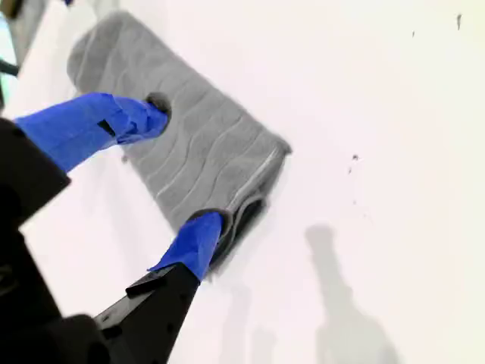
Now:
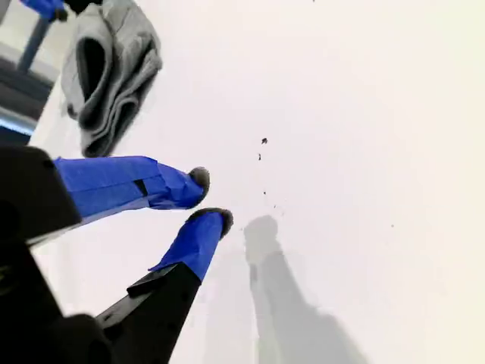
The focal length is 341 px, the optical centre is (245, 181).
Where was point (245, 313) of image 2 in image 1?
[338, 294]
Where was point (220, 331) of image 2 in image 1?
[313, 301]
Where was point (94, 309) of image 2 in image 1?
hidden
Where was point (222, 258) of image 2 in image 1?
[315, 249]
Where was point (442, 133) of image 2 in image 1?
out of view
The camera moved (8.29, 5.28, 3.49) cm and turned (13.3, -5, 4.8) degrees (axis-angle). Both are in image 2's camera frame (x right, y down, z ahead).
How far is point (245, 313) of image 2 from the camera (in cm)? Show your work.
In image 1: (338, 294)
Lens distortion: small
Without the rotation = (338, 294) rotated by (-13.3, 5, -4.8) degrees = (398, 385)
Shift in x = 398 − 245 = 153 px
Pixels from centre = 398 − 245 = 153 px
Depth = (focal length × move right − pixels from centre × move ahead) ÷ shift = (341 × 8.29 − 153 × 3.49) ÷ 153 = (2826.89 − 533.97) ÷ 153 = 2292.92 ÷ 153 = 15.0 cm
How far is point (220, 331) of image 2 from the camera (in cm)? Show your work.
In image 1: (313, 301)
Lens distortion: small
Without the rotation = (313, 301) rotated by (-13.3, 5, -4.8) degrees = (370, 395)
Shift in x = 370 − 220 = 150 px
Pixels from centre = 370 − 245 = 125 px
Depth = (focal length × move right − pixels from centre × move ahead) ÷ shift = (341 × 8.29 − 125 × 3.49) ÷ 150 = (2826.89 − 436.25) ÷ 150 = 2390.64 ÷ 150 = 15.9 cm
